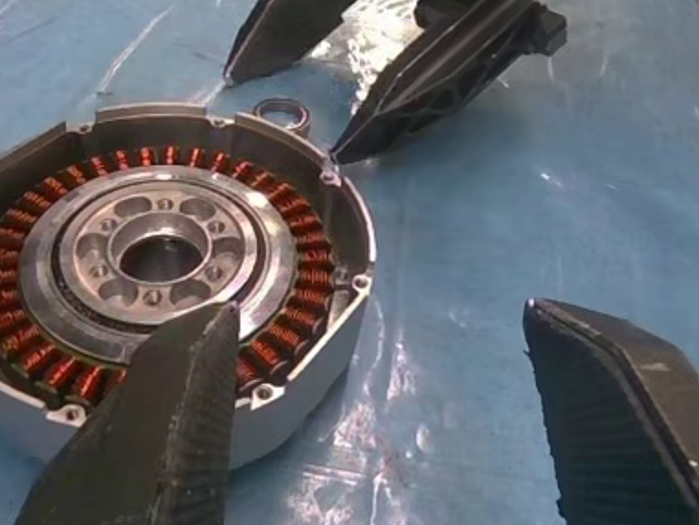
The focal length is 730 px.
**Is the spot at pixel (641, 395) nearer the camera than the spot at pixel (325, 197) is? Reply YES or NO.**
YES

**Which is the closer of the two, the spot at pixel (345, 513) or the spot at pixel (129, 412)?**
Between the spot at pixel (345, 513) and the spot at pixel (129, 412), the one more in the foreground is the spot at pixel (129, 412).

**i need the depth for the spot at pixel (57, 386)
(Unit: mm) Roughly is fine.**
Looking through the camera, the spot at pixel (57, 386) is about 126 millimeters away.

